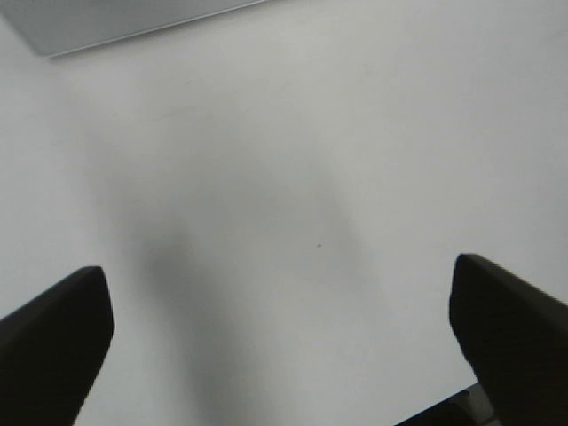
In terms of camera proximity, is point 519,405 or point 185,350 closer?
point 519,405

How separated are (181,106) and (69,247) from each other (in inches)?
4.82

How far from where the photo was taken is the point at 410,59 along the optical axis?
36.6cm

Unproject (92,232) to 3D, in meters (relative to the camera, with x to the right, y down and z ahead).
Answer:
(-0.127, 0.026, 0.296)

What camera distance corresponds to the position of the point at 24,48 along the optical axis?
30.3 cm

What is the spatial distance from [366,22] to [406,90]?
0.06 meters

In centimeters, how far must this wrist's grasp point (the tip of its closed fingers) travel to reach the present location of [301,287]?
20.3

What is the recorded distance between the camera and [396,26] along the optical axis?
367 millimetres

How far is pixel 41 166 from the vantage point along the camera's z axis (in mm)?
295

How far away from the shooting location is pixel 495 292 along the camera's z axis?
0.10m

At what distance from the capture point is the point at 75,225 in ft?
0.96

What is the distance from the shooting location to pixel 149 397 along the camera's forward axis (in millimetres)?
289

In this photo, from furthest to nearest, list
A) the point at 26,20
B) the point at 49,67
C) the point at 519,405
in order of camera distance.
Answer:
the point at 49,67 → the point at 26,20 → the point at 519,405

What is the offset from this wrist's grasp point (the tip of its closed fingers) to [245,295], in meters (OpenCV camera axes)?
(-0.026, 0.041, 0.190)

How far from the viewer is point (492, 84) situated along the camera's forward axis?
378 millimetres

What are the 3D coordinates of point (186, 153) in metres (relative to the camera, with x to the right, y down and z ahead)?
(-0.069, -0.029, 0.316)

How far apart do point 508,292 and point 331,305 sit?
234 millimetres

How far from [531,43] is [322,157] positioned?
22.5cm

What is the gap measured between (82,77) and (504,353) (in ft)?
1.00

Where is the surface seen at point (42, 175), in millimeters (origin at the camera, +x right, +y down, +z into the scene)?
(-160, -12, 294)

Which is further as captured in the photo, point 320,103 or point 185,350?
point 320,103

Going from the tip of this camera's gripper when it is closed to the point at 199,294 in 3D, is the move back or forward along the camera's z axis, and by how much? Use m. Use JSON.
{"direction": "forward", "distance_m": 0.184}

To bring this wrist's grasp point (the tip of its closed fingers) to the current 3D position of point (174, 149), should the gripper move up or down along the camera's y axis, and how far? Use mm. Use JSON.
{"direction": "up", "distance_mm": 63}

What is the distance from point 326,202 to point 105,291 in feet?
0.75

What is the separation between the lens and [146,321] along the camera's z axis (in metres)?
0.29

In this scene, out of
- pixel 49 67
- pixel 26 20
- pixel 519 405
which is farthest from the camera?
pixel 49 67

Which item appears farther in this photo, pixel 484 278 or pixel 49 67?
pixel 49 67
